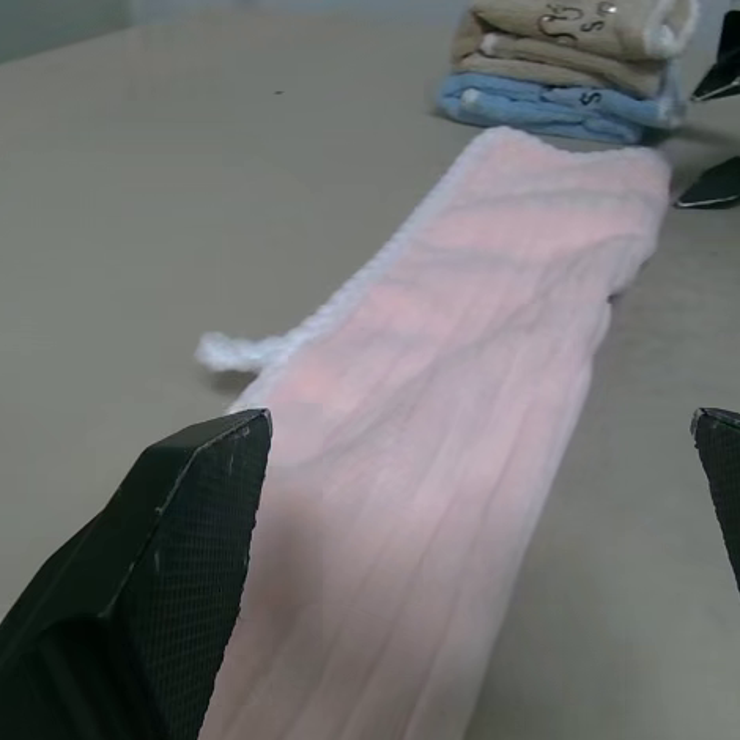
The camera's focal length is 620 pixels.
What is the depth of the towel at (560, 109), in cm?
44.0
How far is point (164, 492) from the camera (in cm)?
6.9
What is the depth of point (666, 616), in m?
0.160
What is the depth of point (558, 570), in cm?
17.0
